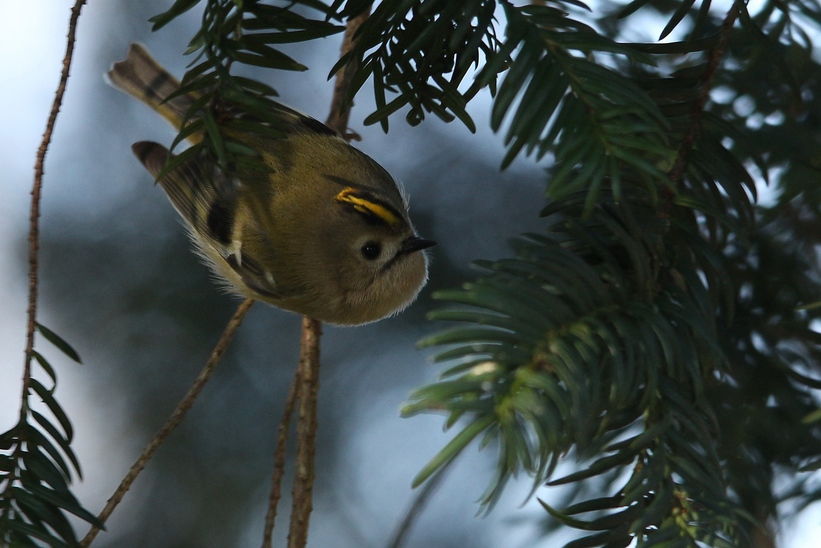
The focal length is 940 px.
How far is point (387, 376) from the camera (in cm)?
22.3
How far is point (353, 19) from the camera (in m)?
0.12
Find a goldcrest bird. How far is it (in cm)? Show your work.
Location: (290, 213)
Endpoints: (108, 75), (413, 297)
Span in pixels = √((413 − 108)² + (297 − 75)²) = 377 px
True span ≈ 8.2 cm
Distance from the camera = focal length × true span ÷ span in pixels = 940 × 8.2 ÷ 377 = 20.4 cm
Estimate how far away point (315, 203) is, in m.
0.20
